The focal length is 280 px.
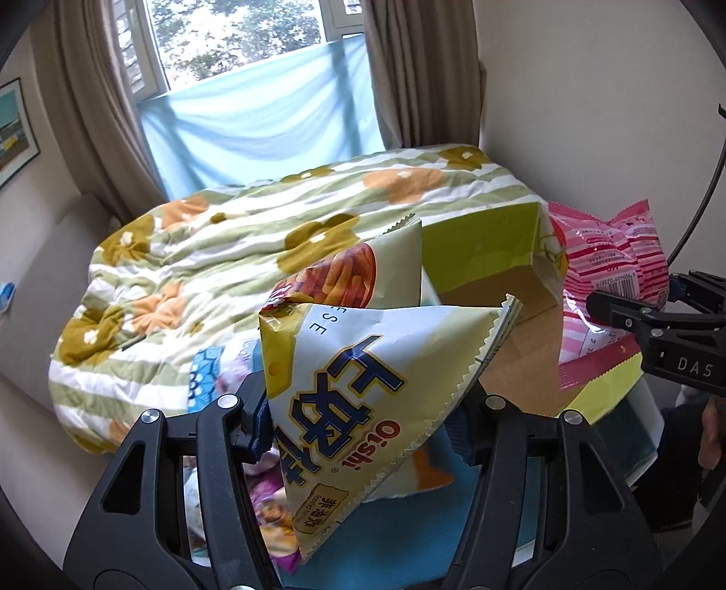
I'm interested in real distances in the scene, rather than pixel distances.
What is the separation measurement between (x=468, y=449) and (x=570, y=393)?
389mm

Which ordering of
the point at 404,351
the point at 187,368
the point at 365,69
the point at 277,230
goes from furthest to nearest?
the point at 365,69 → the point at 277,230 → the point at 187,368 → the point at 404,351

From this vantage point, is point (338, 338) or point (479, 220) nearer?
point (338, 338)

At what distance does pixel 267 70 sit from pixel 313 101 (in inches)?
11.92

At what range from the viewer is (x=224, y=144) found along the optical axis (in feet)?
4.05

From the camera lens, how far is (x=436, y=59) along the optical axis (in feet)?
3.25

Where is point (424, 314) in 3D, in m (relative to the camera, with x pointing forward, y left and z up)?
(0.079, -0.018, -0.010)

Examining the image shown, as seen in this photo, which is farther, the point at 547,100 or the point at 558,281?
the point at 547,100

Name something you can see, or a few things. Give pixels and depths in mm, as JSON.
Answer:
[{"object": "yellow bag", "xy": [363, 377], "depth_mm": 70}]

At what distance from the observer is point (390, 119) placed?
3.857ft

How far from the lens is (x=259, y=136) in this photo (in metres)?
1.27

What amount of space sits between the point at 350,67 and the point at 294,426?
150.4 cm

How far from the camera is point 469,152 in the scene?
4.026 ft

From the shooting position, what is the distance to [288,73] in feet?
3.50

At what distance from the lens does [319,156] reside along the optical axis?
4.699 feet

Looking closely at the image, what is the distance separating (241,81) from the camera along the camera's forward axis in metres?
1.03

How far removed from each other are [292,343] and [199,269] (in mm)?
1058

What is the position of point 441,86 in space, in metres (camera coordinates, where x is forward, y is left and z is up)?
(1.098, -0.394, 0.956)
